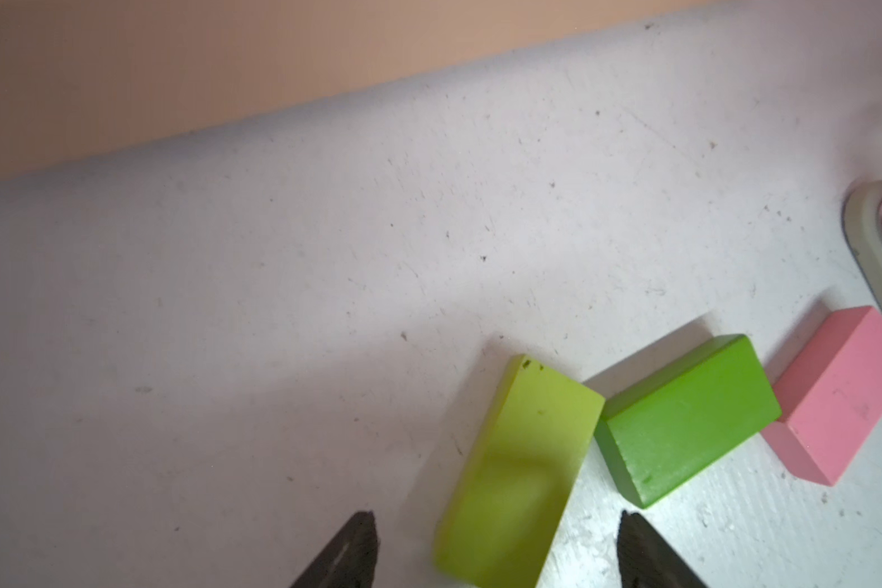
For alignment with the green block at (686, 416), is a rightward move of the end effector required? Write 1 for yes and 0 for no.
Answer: 1
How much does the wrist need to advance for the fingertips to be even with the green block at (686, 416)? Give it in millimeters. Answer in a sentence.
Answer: The forward offset of the green block at (686, 416) from the gripper's fingertips along the gripper's axis is 30 mm.
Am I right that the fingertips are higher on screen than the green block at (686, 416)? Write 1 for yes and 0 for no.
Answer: 0.
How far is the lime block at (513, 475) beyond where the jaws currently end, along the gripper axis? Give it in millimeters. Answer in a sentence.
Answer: The lime block at (513, 475) lies ahead of the gripper tips, along the gripper axis, by 14 mm.
